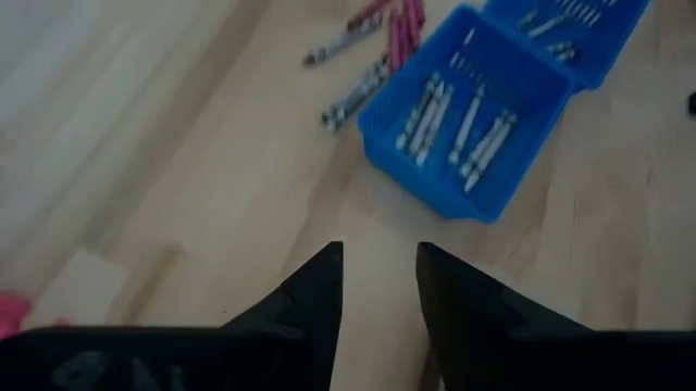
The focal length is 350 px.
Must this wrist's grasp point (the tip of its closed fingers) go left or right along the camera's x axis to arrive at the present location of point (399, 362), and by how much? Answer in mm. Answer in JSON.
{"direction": "right", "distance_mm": 25}

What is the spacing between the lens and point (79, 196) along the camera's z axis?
0.249 meters

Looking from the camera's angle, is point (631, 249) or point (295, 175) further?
point (631, 249)

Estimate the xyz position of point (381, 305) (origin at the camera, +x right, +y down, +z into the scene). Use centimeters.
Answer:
(2.2, 7.8, 25.6)

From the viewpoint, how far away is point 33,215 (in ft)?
0.789

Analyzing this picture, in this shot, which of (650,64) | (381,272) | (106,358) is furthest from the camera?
(650,64)

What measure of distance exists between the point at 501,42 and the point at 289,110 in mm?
183

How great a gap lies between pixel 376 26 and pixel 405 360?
293mm

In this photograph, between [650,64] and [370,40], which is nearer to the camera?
[370,40]

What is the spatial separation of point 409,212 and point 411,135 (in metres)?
0.066

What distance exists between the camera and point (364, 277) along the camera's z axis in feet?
0.856

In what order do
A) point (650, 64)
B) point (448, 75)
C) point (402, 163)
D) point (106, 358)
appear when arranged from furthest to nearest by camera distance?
1. point (650, 64)
2. point (448, 75)
3. point (402, 163)
4. point (106, 358)

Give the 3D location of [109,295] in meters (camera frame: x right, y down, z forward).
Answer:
(-0.161, 0.065, 0.232)

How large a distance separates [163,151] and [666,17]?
0.553m

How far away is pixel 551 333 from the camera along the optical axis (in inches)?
2.20

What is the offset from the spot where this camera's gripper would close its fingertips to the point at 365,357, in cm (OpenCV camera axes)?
(0.1, 9.2, 13.5)

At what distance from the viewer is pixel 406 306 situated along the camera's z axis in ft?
0.849

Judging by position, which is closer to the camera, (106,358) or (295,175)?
(106,358)

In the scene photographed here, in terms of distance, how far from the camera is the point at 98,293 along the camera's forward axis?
23.2 centimetres

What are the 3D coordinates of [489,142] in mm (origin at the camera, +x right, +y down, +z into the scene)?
(121, -48, 303)

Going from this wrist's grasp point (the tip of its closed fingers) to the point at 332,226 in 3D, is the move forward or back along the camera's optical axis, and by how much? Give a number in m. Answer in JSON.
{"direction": "forward", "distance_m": 0.159}

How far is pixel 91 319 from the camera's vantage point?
0.226 meters

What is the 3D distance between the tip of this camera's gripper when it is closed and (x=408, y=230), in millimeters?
171

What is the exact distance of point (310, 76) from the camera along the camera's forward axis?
0.307m

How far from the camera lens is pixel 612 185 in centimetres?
31.9

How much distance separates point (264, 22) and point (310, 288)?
312 mm

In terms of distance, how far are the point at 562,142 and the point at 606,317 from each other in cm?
15.5
